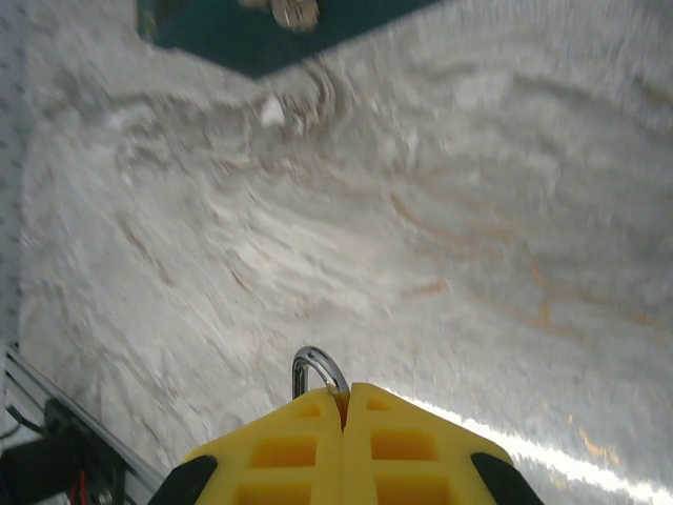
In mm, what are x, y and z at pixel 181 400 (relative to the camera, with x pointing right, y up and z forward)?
(-125, -118, 325)

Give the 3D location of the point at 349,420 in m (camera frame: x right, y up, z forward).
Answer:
(0.002, -0.030, 0.074)

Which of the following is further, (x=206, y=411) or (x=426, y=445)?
(x=206, y=411)

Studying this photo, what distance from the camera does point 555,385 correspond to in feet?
0.516

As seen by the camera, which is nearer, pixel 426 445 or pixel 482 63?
pixel 426 445

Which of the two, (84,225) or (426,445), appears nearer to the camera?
(426,445)

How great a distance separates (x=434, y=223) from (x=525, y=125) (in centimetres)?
5.5

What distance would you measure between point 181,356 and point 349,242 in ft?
0.619

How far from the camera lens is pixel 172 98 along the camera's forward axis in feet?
1.079

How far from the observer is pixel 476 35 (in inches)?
6.92

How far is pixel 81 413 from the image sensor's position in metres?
0.452

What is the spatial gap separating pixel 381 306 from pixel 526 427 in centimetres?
8.2

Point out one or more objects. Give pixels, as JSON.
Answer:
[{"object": "padlock", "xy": [320, 351]}]

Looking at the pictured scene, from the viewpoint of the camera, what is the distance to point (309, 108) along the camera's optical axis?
237mm

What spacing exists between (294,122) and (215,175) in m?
0.083

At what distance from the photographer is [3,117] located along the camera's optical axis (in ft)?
1.933

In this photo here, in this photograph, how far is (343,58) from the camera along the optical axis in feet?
0.727

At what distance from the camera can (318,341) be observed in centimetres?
23.4
